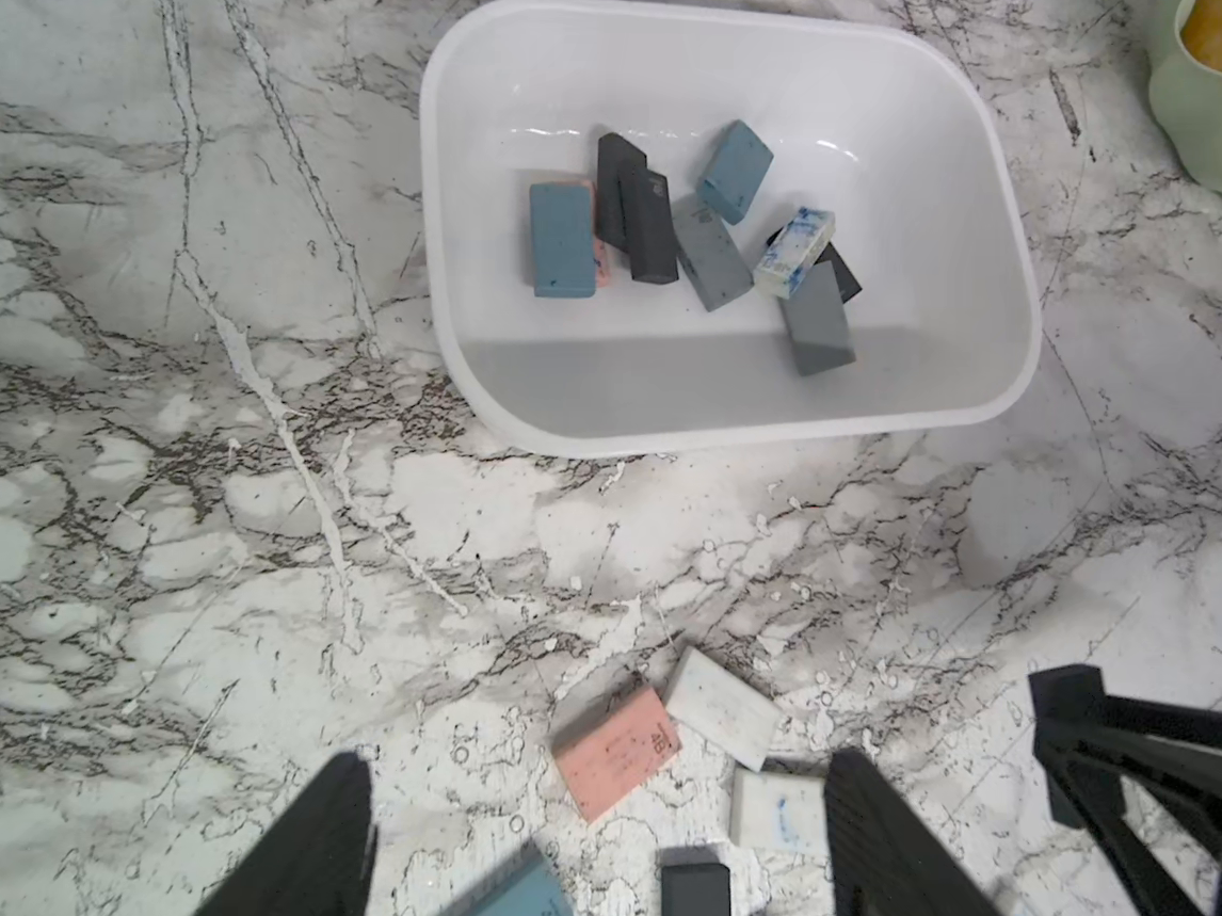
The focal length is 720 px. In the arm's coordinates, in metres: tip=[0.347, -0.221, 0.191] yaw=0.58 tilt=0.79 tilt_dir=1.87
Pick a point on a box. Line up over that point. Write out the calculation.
Box: at (646, 438)
Spot straight below the gripper: (451, 666)
Gap right in the image ~ 0.052 m
Gap up in the image ~ 0.069 m
Image right, in the arm's axes = (cos(yaw), sin(yaw)) = (cos(0.58), sin(0.58)) = (0.836, 0.548)
Image up, in the arm's axes = (-sin(yaw), cos(yaw)) = (-0.548, 0.836)
Move = gap right * image right + gap up * image up = 0.052 * (0.836, 0.548) + 0.069 * (-0.548, 0.836) = (0.006, 0.086) m
Goal = tip + move = (0.347, -0.221) + (0.006, 0.086) = (0.353, -0.135) m
Length of the move = sqrt(0.006**2 + 0.086**2) = 0.086 m
Lined up before moving (within 0.02 m)? 0.086 >= 0.02, so no
